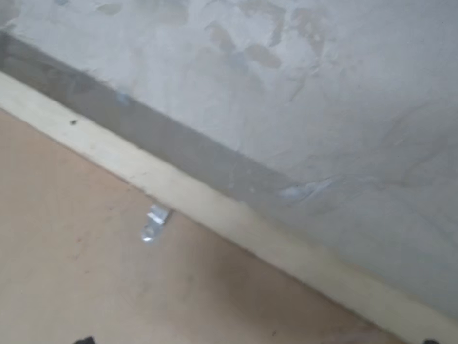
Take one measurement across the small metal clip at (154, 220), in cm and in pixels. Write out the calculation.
Actual span ~ 1.7 cm
Opposite edges: (144, 241), (162, 207)
Apparent span = sqrt((162 - 144)**2 + (241 - 207)**2) = 38 px
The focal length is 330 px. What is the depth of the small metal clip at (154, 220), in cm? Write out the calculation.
Distance = focal length * actual span / apparent span = 330 * 1.7 / 38 = 14.8 cm
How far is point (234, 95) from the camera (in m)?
0.161
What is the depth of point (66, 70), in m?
0.175
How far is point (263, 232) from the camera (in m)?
0.147
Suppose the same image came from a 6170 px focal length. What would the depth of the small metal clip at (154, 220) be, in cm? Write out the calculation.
Distance = focal length * actual span / apparent span = 6170 * 1.7 / 38 = 276.0 cm
